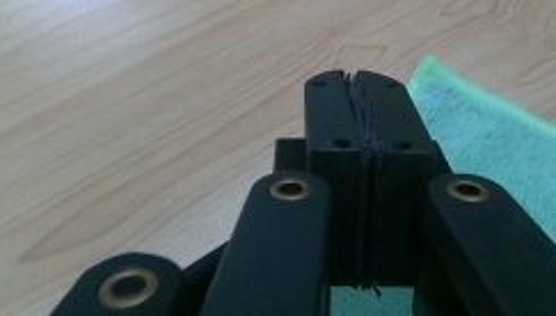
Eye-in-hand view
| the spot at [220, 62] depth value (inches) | 8 |
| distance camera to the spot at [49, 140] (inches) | 7 |
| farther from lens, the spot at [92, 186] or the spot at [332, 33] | spot at [332, 33] |
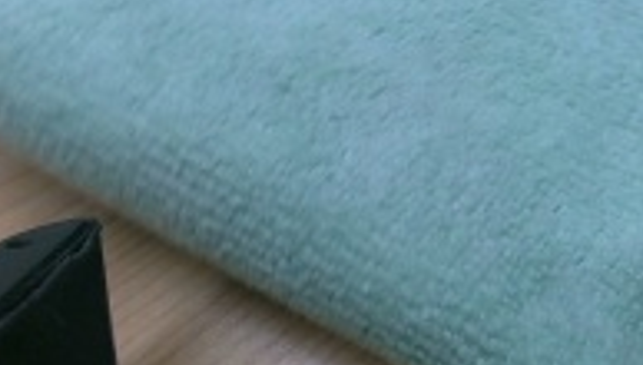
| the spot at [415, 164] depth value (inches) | 4 |
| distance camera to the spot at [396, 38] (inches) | 4 |
